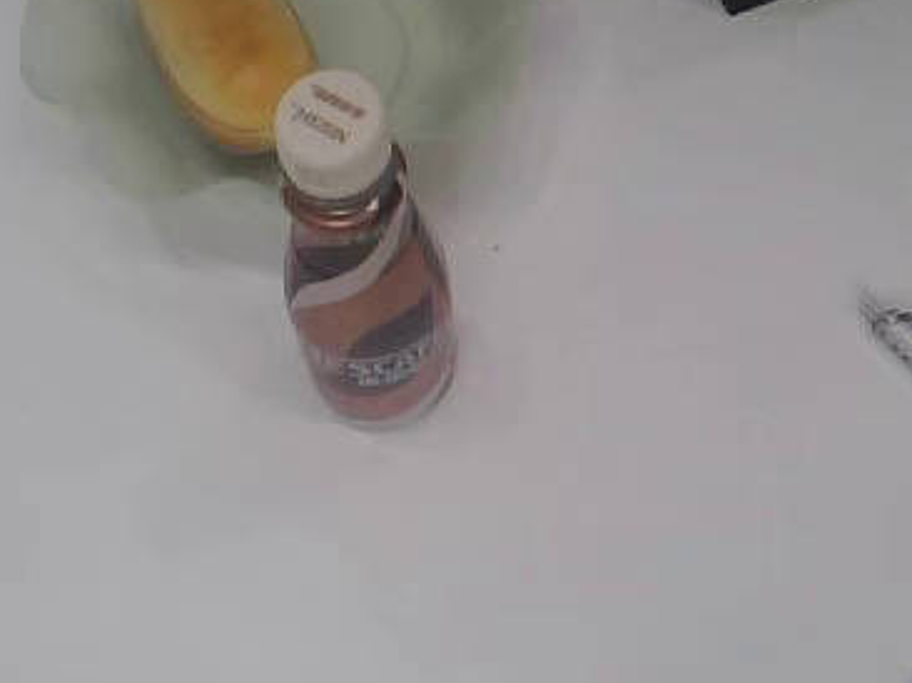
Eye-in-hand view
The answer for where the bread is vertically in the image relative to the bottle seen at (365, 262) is up.
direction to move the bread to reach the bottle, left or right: right
